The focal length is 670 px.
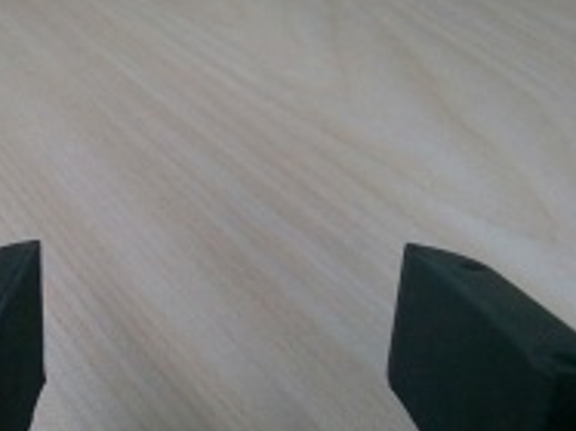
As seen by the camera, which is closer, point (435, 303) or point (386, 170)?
point (435, 303)

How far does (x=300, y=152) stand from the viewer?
0.535 feet

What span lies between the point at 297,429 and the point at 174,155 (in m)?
0.070

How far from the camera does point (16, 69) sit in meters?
0.173

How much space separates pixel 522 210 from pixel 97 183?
0.095m

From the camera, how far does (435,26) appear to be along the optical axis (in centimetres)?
18.7

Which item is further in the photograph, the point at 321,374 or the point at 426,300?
the point at 321,374

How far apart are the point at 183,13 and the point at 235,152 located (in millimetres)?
51

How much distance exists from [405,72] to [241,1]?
0.162 ft

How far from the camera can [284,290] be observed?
0.143 meters

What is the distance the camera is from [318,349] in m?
0.137

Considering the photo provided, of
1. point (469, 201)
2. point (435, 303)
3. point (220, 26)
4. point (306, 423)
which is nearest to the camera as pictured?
point (435, 303)

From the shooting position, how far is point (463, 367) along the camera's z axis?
3.29 inches

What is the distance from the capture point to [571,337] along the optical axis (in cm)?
7.7

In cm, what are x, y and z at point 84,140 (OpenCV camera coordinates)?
(-5.1, -1.9, 16.2)

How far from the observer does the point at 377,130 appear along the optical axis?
0.550ft

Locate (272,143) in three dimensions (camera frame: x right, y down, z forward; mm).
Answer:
(-4, -17, 164)

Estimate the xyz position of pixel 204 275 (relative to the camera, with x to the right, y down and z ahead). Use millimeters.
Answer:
(-18, 13, 144)

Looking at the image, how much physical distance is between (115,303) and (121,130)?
47 mm

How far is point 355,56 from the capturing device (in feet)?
0.592

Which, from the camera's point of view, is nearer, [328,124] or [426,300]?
[426,300]

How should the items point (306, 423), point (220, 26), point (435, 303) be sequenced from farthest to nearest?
point (220, 26), point (306, 423), point (435, 303)

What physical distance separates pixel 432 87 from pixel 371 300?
2.41 inches
